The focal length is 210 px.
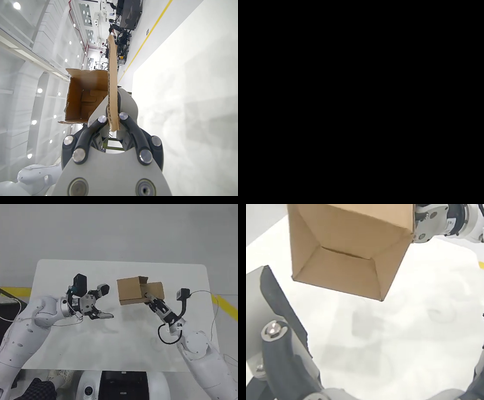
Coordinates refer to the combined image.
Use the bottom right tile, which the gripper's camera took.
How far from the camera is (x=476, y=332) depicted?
0.432 meters

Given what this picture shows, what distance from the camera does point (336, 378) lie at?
1.102 ft

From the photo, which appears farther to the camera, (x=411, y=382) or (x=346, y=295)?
(x=346, y=295)

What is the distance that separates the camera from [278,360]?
0.255ft

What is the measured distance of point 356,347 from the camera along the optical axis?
1.226 ft

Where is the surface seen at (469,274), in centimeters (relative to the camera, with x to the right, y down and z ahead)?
(29.6, -7.6, 55.4)

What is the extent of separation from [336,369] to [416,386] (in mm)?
129

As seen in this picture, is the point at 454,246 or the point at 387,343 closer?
the point at 387,343

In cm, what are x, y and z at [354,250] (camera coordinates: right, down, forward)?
(-0.8, -3.5, 14.2)

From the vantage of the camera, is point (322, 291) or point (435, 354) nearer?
point (435, 354)

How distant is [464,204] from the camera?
0.268m

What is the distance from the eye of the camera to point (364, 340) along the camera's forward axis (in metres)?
0.382

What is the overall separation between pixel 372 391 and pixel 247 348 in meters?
0.276

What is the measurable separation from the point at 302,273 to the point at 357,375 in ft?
0.738

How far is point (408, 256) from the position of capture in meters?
0.562

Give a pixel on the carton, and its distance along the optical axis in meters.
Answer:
(351, 213), 0.116 meters

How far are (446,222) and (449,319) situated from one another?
0.784ft

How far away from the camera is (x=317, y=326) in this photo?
390 mm
